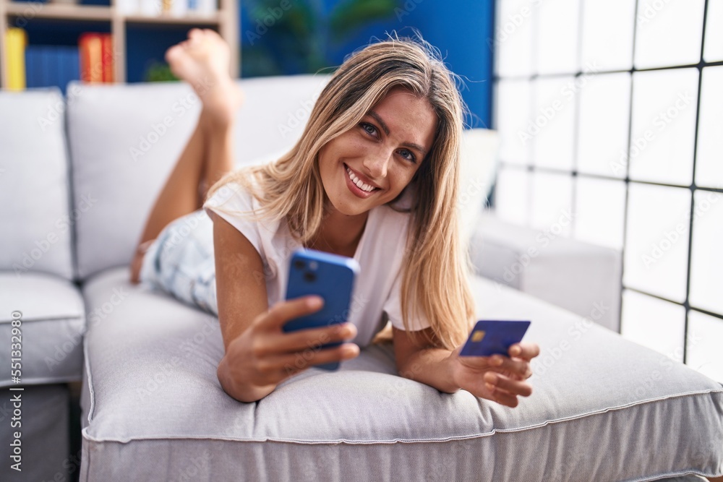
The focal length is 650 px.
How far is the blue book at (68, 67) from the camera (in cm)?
281.8
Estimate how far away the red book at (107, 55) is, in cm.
284.2
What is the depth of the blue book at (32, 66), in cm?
275.0
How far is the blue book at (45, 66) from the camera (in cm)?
278.3
